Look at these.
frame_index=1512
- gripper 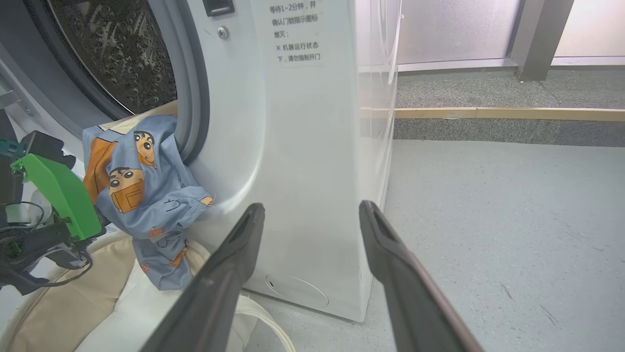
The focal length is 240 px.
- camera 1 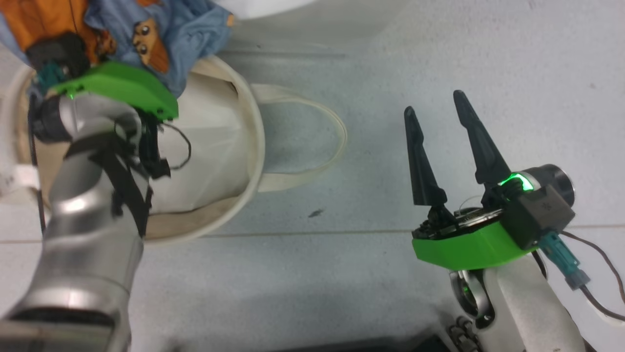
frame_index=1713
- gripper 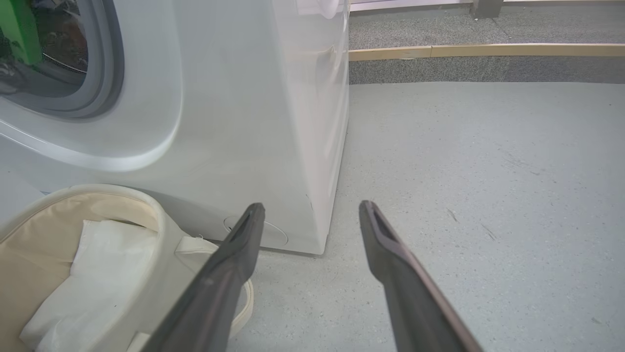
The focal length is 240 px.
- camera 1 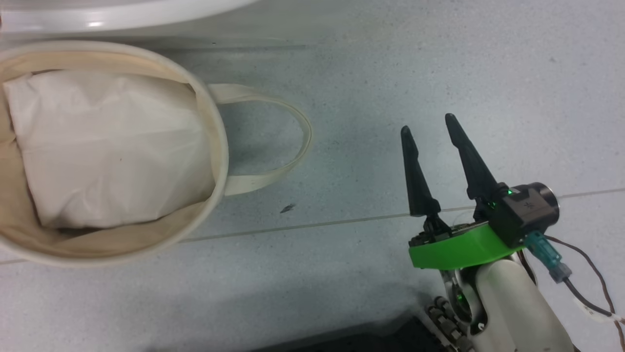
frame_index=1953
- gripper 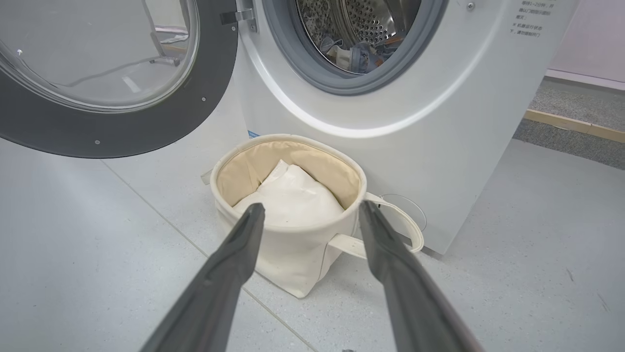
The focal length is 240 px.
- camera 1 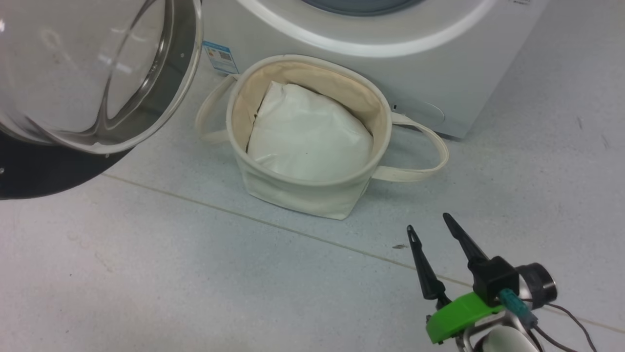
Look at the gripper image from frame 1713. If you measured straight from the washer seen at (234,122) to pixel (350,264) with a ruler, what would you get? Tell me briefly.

I get 0.341 m.

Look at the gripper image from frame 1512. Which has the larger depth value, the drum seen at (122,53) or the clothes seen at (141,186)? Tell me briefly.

Looks like the drum.

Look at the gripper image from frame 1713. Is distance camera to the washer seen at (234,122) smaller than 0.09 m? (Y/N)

N.

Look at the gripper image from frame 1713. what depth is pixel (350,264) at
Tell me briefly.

Approximately 0.445 m.

